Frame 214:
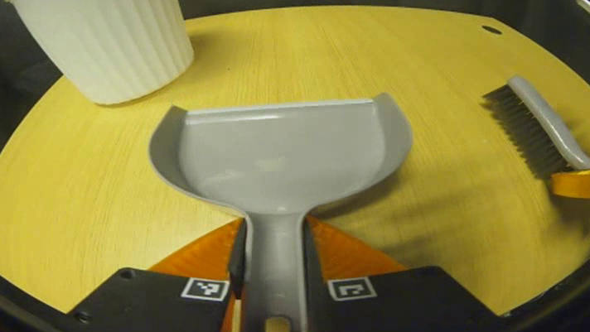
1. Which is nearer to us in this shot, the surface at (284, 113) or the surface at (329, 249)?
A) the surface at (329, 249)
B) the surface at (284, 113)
A) the surface at (329, 249)
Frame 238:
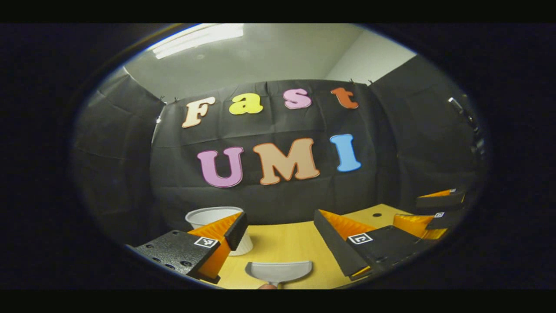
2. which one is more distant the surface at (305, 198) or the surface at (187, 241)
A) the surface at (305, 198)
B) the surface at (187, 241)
A) the surface at (305, 198)
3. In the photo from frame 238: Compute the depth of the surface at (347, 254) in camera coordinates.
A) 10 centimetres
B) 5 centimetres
B) 5 centimetres
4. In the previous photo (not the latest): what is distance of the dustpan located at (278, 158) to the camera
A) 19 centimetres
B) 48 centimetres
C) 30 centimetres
A) 19 centimetres
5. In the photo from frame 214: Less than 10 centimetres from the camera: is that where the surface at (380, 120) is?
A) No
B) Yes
A) No
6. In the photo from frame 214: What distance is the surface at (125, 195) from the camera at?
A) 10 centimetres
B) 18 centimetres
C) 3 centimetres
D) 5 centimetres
B) 18 centimetres
